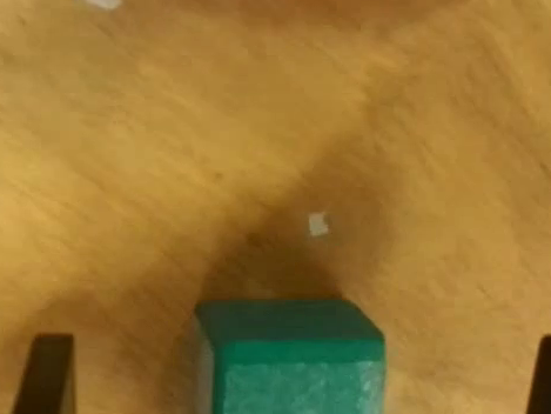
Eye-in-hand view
What's the camera-distance offset of the surface at [417, 340] beyond the surface at [545, 408]? -> 2.9 cm.
Estimate the true distance between the surface at [93, 346] and the surface at [172, 191]. -> 3.7 cm.
Report the depth value at the surface at [93, 346]. -> 17.5 cm.
Where along the depth axis is the surface at [227, 115], counting from the camera? -> 17.1 cm.
distance from camera to the surface at [172, 191]? -> 17.2 cm.
Please give distance of the surface at [545, 408] from the surface at [227, 115]. -> 8.0 cm.
For this image, determine the depth of the surface at [505, 45]. -> 18.1 cm.
